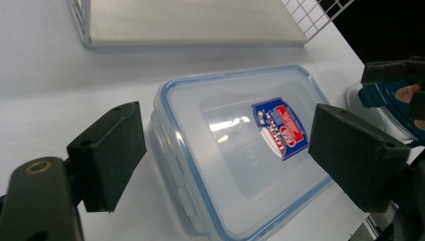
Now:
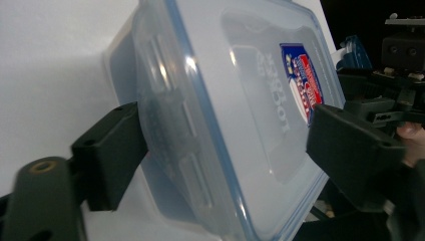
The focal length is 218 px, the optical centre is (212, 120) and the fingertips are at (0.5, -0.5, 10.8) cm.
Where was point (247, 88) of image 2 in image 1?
[220, 142]
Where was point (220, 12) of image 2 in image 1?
[198, 100]
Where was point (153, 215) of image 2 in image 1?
[180, 233]
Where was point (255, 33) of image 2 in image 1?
[228, 104]
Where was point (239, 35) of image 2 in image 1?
[213, 110]
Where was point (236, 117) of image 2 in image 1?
[210, 161]
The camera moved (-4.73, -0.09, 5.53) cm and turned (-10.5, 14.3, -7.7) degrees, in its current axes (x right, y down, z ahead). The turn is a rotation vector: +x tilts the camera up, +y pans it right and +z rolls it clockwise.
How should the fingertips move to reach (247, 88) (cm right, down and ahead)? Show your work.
In image 1: (220, 142)
Lens distortion: small
Without the rotation = (220, 142) rotated by (10.5, -14.3, 7.7) degrees = (165, 99)
Parallax in x = 165 - 247 = -82 px
Pixels from centre = 165 - 212 = -47 px
Depth = (focal length * move right - pixels from centre * move ahead) / parallax = (218 * (-4.73) - (-47) * 5.53) / (-82) = (-1031.14 - (-259.91)) / (-82) = -771.23 / (-82) = 9.4 cm
Right of the camera = (x - centre x) * depth / focal length = (247 - 212) * 9.4 / 218 = 1.5 cm
Down from the camera = (y - centre y) * depth / focal length = (88 - 120) * 9.4 / 218 = -1.4 cm
Offset = (right, down, depth) - fingertips = (1.5, -1.4, 9.4) - (0.5, -0.5, 10.8) = (1.0, -0.9, -1.4) cm
Between the fingers? maybe
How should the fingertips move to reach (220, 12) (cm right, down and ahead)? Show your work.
In image 1: (198, 100)
Lens distortion: small
Without the rotation = (198, 100) rotated by (10.5, -14.3, 7.7) degrees = (146, 51)
Parallax in x = 146 - 220 = -74 px
Pixels from centre = 146 - 212 = -66 px
Depth = (focal length * move right - pixels from centre * move ahead) / parallax = (218 * (-4.73) - (-66) * 5.53) / (-74) = (-1031.14 - (-364.98)) / (-74) = -666.16 / (-74) = 9.0 cm
Right of the camera = (x - centre x) * depth / focal length = (220 - 212) * 9.0 / 218 = 0.3 cm
Down from the camera = (y - centre y) * depth / focal length = (12 - 120) * 9.0 / 218 = -4.5 cm
Offset = (right, down, depth) - fingertips = (0.3, -4.5, 9.0) - (0.5, -0.5, 10.8) = (-0.2, -4.0, -1.8) cm
Between the fingers? no
